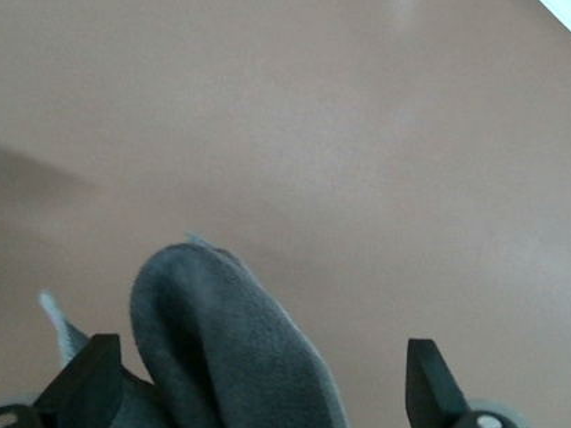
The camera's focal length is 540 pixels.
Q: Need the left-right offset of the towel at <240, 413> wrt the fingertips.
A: Left: 0.3 inches.
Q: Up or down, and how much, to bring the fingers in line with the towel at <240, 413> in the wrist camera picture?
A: Down: 0.6 inches.
